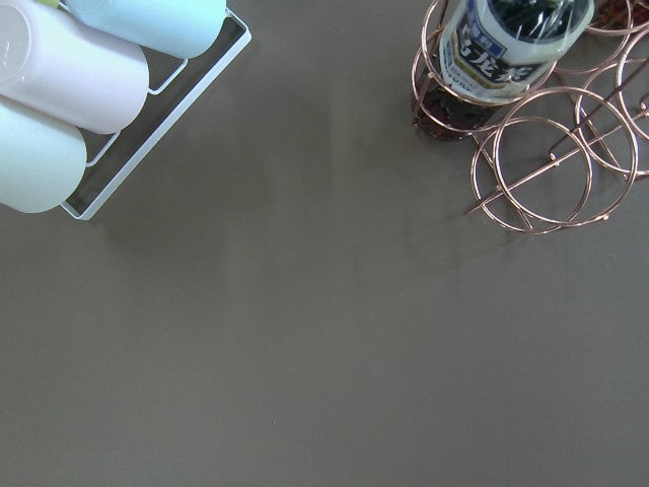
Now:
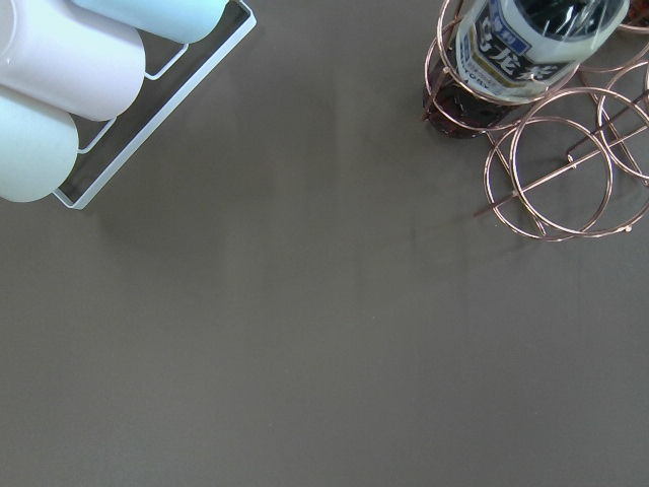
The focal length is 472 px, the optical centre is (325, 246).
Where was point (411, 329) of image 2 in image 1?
[408, 324]
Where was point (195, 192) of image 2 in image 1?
[197, 200]
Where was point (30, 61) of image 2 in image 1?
[43, 78]
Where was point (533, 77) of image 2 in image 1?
[511, 78]
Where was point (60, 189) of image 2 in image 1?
[67, 201]
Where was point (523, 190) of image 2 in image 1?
[509, 187]
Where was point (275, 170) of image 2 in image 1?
[273, 177]
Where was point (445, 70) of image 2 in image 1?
[430, 75]
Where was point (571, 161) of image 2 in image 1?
[554, 159]
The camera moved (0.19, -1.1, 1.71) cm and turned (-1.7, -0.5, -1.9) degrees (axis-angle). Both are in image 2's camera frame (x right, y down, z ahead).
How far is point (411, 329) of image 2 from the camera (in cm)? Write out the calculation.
Same point in image 1: (408, 324)
Lens distortion: small
Without the rotation = (408, 324) rotated by (1.7, 0.5, 1.9) degrees = (409, 313)
Disparity in y = 313 - 329 = -16 px
Pixels from centre = 313 - 246 = 67 px
Depth = (focal length * move down - pixels from centre * move ahead) / disparity = (472 * (-1.1) - 67 * 1.71) / (-16) = (-519.2 - 114.57) / (-16) = -633.77 / (-16) = 39.6 cm
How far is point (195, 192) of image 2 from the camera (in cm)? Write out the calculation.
Same point in image 1: (197, 200)
Lens distortion: small
Without the rotation = (197, 200) rotated by (1.7, 0.5, 1.9) degrees = (203, 182)
Disparity in y = 182 - 192 = -10 px
Pixels from centre = 182 - 246 = -64 px
Depth = (focal length * move down - pixels from centre * move ahead) / disparity = (472 * (-1.1) - (-64) * 1.71) / (-10) = (-519.2 - (-109.44)) / (-10) = -409.76 / (-10) = 41.0 cm
